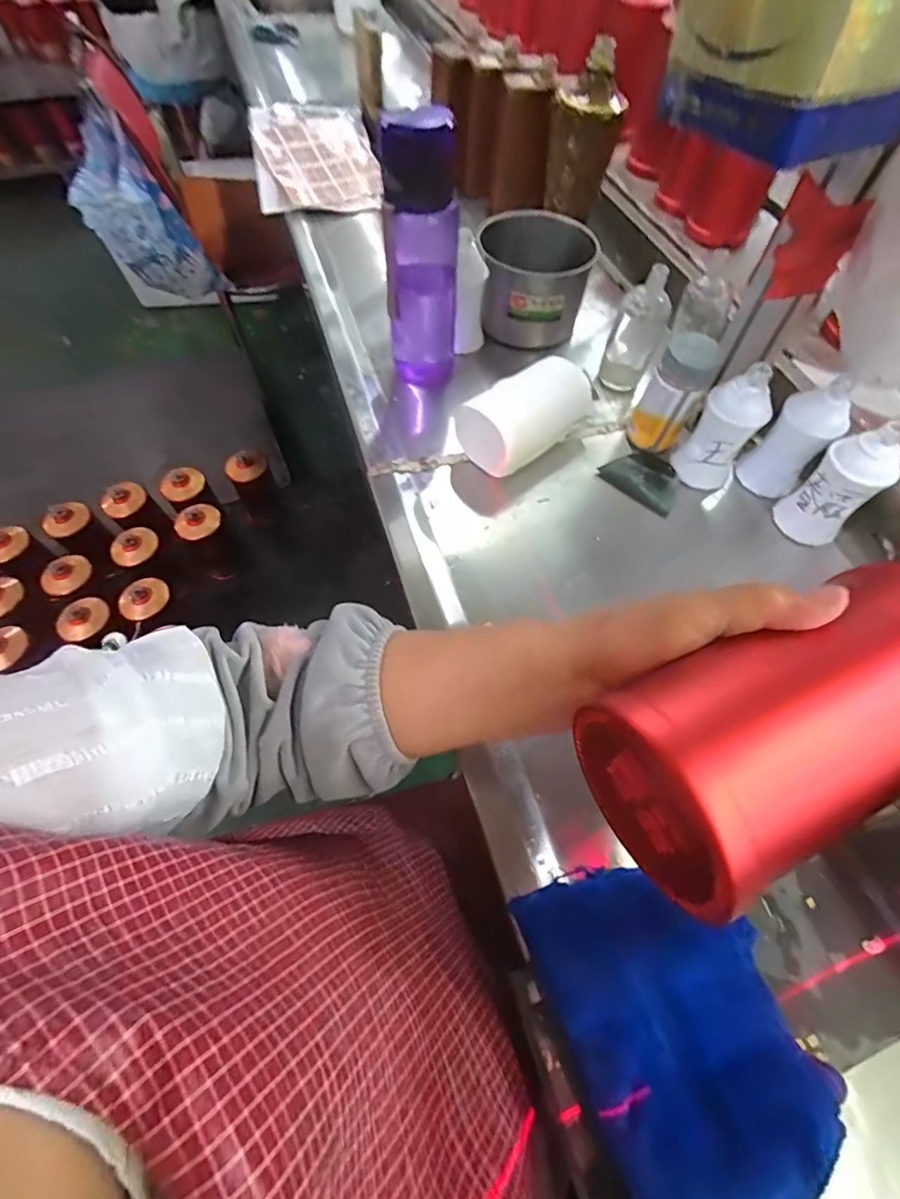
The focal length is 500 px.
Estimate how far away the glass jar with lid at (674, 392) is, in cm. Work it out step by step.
Opposite edges: (705, 334), (642, 450)
True size ≈ 13.2 cm
Size in pixels = √((705 − 642)² + (450 − 334)²) = 132 px
Depth = focal length × true size ÷ size in pixels = 500 × 13.2 ÷ 132 = 50.0 cm
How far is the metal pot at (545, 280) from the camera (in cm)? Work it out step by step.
Opposite edges: (537, 210), (537, 351)
True size ≈ 17.5 cm
Size in pixels = 351 − 210 = 141 px
Depth = focal length × true size ÷ size in pixels = 500 × 17.5 ÷ 141 = 62.1 cm
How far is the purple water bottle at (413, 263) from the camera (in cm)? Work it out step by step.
Opposite edges: (415, 108), (426, 388)
True size ≈ 28.0 cm
Size in pixels = √((426 − 415)² + (388 − 108)²) = 280 px
Depth = focal length × true size ÷ size in pixels = 500 × 28.0 ÷ 280 = 50.0 cm
